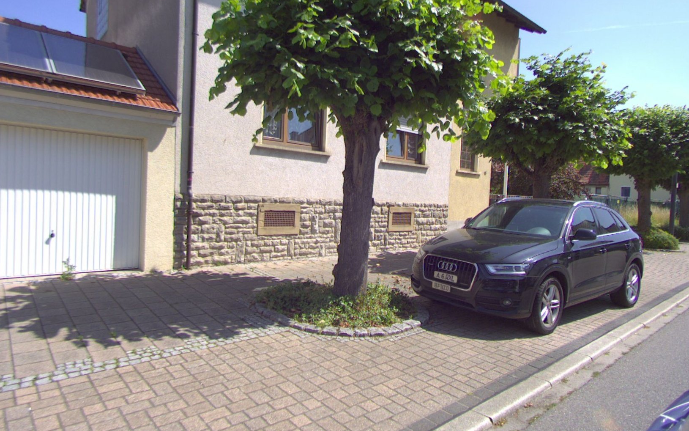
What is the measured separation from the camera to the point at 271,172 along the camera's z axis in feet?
27.6

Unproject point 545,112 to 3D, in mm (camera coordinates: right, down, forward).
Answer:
(4036, -1996, 8485)

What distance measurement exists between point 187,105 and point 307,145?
109 inches

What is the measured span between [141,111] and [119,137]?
579 mm

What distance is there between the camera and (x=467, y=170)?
1301cm

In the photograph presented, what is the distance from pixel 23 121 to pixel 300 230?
16.4ft

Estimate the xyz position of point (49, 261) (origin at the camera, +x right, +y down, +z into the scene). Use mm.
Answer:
(-4457, 665, 6246)

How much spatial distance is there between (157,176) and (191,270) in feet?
5.36

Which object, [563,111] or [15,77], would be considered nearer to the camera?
[15,77]

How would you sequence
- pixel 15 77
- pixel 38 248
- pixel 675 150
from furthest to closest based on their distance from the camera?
pixel 675 150
pixel 38 248
pixel 15 77

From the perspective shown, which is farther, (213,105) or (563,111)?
(563,111)

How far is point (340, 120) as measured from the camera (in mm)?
5595

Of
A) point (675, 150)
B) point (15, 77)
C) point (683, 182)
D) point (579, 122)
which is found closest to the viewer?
point (15, 77)

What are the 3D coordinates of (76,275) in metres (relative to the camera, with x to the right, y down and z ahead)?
(-4.10, 0.87, 6.34)

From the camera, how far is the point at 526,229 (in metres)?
6.89

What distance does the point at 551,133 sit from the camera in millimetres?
8419

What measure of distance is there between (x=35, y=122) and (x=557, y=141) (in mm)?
9182

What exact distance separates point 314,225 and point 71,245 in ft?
14.8

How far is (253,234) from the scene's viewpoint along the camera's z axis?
8217mm

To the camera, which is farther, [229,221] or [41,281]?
[229,221]

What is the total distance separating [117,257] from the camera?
6873 millimetres

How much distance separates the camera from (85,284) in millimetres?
5786

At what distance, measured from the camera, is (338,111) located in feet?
17.0
